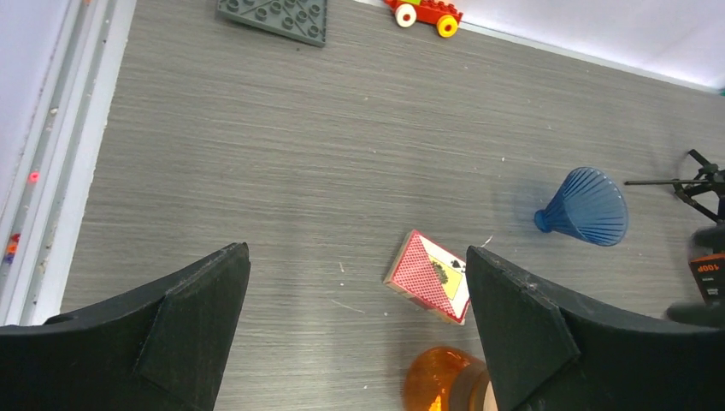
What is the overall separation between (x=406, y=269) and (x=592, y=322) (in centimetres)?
32.2

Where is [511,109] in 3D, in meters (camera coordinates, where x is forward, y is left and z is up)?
(0.535, -0.217, 0.143)

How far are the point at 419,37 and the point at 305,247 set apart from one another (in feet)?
1.130

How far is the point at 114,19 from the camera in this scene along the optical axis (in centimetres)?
40.2

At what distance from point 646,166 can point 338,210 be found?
0.518 m

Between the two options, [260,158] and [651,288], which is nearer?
[260,158]

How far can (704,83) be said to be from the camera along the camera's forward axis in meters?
0.708

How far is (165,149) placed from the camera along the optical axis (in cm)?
37.2

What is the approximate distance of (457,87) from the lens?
51.6 cm

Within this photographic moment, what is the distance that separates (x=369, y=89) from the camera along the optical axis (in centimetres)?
47.0

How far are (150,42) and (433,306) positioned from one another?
0.419 m

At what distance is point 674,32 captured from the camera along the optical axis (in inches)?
23.67

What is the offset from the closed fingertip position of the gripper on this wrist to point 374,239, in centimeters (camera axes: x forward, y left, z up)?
(26.1, -1.6, -1.7)

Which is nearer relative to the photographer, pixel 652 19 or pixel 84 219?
pixel 84 219

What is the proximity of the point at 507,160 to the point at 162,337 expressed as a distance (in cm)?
49.4

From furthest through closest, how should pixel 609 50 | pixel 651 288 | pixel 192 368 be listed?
pixel 609 50 → pixel 651 288 → pixel 192 368

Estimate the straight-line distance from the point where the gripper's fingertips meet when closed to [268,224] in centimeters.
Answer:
25.0

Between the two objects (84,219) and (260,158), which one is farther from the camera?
(260,158)

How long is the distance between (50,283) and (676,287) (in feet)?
2.474

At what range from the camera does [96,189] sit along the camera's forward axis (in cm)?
34.2

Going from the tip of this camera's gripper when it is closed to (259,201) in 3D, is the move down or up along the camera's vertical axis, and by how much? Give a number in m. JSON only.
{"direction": "up", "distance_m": 0.024}

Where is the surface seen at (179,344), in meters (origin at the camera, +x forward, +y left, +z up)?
(0.093, 0.046, -0.035)

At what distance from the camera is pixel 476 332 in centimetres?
41.2

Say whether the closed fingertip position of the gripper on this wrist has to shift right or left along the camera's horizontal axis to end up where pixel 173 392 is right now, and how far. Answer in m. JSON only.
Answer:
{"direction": "left", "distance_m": 0.044}

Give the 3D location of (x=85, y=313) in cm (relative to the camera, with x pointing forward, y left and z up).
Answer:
(7.8, 5.9, -2.3)

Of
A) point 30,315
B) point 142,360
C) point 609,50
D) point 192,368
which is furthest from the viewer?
point 609,50

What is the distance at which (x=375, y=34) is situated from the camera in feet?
1.643
